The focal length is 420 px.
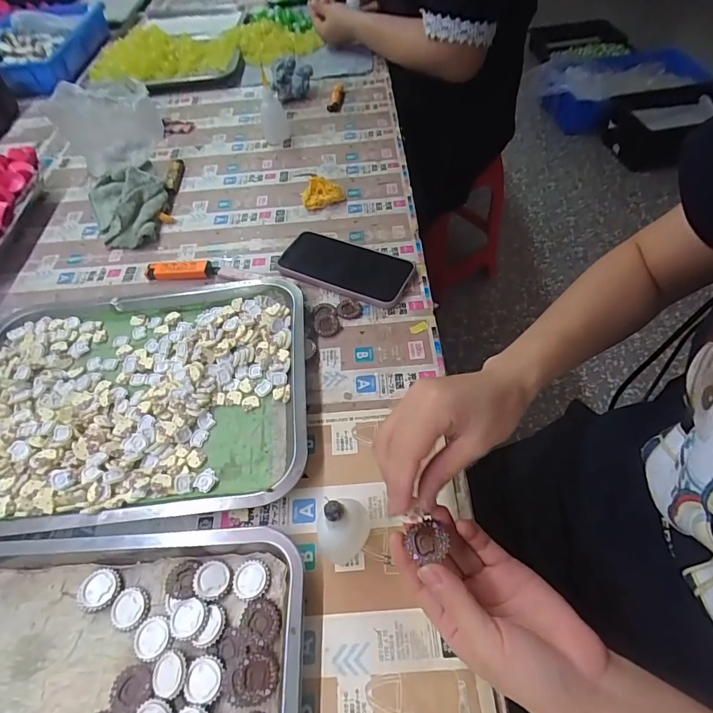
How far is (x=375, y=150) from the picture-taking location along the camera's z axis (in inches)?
26.47

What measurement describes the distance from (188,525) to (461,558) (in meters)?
0.22

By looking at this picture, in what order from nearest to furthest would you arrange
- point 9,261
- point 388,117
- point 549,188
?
point 9,261 → point 388,117 → point 549,188

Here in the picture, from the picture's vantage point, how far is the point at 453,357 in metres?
1.31

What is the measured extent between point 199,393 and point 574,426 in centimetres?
41.6

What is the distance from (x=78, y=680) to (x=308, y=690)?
16.8cm

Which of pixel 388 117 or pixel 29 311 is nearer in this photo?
pixel 29 311

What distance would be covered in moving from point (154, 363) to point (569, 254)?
1548 mm

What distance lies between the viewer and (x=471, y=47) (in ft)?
2.33

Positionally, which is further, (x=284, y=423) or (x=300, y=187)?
(x=300, y=187)

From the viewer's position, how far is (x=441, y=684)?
28.2 centimetres

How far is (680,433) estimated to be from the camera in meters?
0.29

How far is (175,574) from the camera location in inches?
12.82

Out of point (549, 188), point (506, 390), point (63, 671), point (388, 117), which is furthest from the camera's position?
point (549, 188)

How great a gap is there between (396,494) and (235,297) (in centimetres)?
33.2

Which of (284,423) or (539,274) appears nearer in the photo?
(284,423)

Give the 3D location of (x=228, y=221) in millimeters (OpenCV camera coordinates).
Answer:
(-184, -193, 601)

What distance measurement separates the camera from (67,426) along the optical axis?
391 millimetres

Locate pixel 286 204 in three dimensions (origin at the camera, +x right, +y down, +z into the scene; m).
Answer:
(-0.102, -0.222, 0.612)

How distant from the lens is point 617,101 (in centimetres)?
181.8

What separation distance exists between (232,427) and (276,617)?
168 millimetres

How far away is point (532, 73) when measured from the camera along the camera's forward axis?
195.4cm

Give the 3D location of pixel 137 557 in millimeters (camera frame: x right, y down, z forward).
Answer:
(-177, 162, 338)
